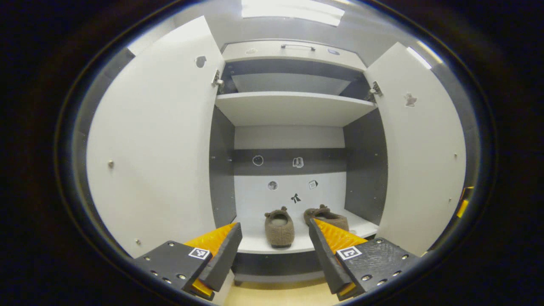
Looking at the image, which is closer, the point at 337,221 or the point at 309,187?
the point at 337,221

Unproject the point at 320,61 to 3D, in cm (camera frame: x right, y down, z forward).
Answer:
(16.6, -36.4, 34.3)

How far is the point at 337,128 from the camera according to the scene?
0.58 m

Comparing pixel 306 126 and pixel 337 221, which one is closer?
pixel 337 221

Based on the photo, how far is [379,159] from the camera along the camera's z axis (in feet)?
1.11

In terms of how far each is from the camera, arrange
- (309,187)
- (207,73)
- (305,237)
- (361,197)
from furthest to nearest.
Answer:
1. (309,187)
2. (361,197)
3. (305,237)
4. (207,73)

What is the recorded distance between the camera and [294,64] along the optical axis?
14.56 inches

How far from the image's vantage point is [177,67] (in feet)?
0.46

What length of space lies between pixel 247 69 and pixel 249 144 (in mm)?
336

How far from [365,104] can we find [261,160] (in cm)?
45.6

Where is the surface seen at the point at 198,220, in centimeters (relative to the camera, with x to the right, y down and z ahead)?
(-15.1, 15.5, 21.7)

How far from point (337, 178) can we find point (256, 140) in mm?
402

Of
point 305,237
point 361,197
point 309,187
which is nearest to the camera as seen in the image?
point 305,237

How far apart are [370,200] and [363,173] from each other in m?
0.12

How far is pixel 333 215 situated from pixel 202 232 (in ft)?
1.20

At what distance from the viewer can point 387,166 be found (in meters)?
0.30

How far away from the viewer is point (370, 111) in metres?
0.37

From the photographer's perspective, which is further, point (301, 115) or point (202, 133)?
point (301, 115)

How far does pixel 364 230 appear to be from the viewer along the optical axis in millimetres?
278

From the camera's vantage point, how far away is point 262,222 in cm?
46.8

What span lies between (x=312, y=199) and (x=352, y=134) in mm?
366

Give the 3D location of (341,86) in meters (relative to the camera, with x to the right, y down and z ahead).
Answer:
(0.304, -0.339, 0.474)

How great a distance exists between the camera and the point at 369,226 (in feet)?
0.99
